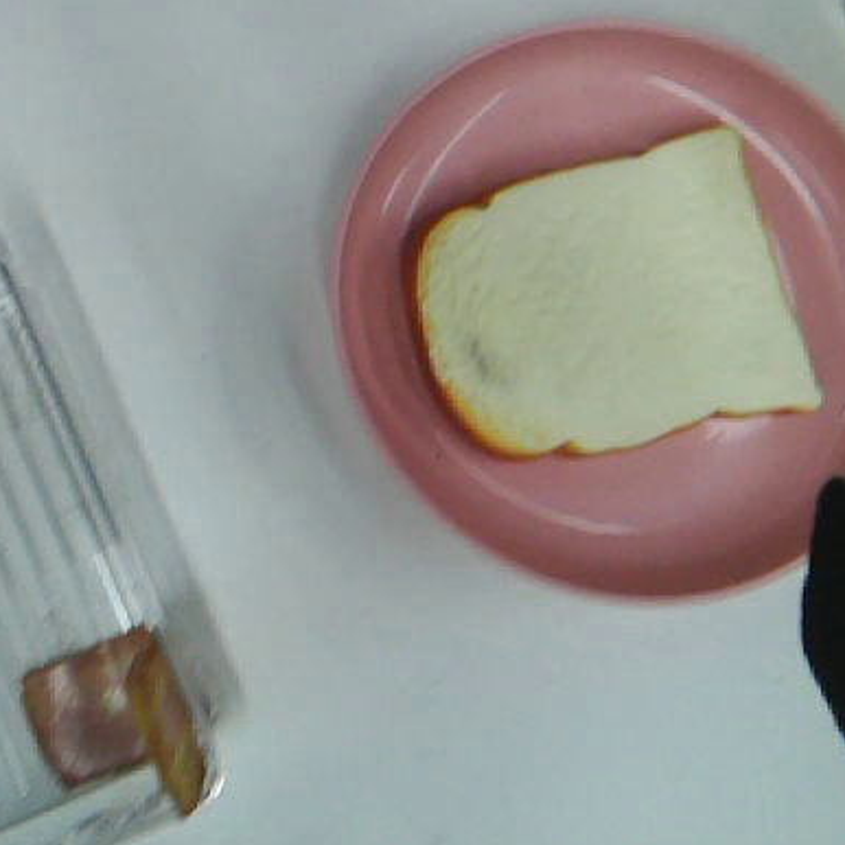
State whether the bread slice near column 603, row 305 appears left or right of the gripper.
right
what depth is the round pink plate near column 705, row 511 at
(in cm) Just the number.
38.8
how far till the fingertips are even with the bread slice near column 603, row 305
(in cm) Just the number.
24.7
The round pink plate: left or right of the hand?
right
